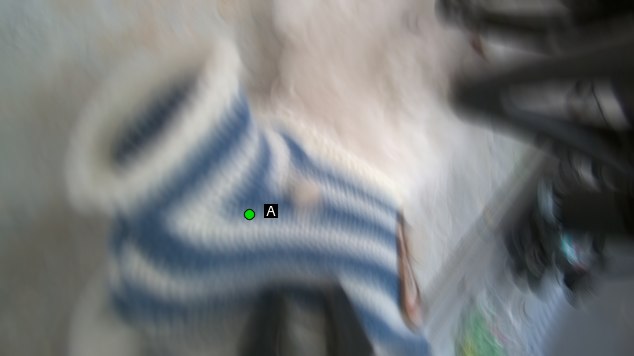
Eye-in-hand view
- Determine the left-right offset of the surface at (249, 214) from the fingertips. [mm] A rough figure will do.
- left by 15 millimetres
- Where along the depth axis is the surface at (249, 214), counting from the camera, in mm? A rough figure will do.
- 72 millimetres
